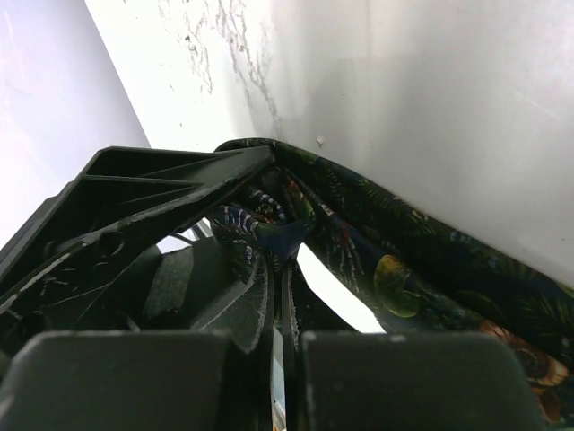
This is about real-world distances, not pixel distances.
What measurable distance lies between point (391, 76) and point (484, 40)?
2.5cm

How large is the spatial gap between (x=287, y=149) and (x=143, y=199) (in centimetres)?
6.5

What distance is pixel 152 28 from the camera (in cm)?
26.0

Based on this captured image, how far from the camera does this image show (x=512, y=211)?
76mm

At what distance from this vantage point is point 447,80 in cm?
7.5

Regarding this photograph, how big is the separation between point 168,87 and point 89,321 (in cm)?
22.9

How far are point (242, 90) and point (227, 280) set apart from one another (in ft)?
0.304

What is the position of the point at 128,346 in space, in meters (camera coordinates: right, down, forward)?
(-0.015, 0.012, 0.033)

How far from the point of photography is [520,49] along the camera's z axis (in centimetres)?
6.0

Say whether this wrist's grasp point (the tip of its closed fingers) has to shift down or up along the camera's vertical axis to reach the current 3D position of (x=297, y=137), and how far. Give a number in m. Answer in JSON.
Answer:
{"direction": "up", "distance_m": 0.053}

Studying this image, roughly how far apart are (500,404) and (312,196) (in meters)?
0.116

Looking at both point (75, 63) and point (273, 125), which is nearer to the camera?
point (273, 125)

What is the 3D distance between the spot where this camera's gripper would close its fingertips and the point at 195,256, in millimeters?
63

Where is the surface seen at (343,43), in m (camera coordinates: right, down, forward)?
(0.016, -0.048, 0.097)

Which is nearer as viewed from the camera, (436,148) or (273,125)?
(436,148)

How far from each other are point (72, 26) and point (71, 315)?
601 millimetres

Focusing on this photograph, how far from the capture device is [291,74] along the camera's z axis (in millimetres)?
127

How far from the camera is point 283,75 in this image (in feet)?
0.431

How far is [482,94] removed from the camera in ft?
0.229

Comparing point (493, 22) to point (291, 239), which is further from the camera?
point (291, 239)

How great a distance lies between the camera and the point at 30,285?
0.099 meters

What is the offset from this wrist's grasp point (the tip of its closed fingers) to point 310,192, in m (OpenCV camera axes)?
(0.012, -0.030, -0.005)

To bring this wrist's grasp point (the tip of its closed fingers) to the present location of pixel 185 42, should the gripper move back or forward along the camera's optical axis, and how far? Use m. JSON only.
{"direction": "forward", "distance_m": 0.061}

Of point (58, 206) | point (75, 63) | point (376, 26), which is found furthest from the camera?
point (75, 63)

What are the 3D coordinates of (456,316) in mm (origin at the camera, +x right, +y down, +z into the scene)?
(47, 27, 95)

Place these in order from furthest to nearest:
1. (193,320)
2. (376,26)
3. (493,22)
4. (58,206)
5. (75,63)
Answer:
(75,63), (193,320), (58,206), (376,26), (493,22)

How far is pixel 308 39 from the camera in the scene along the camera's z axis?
0.356 ft
